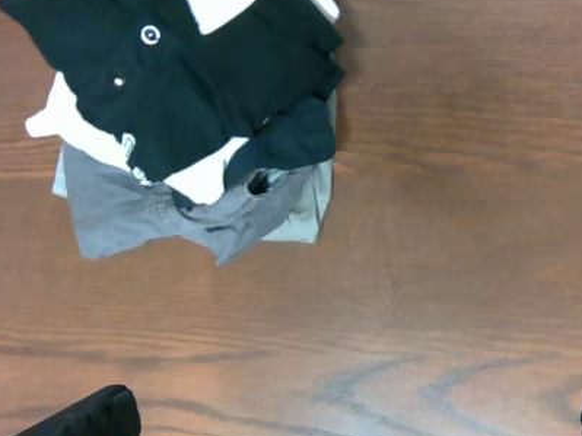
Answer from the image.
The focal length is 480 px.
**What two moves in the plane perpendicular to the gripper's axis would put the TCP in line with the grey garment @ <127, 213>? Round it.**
left by 8 inches; down by 4 inches

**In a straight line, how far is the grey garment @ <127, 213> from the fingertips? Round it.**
16 inches

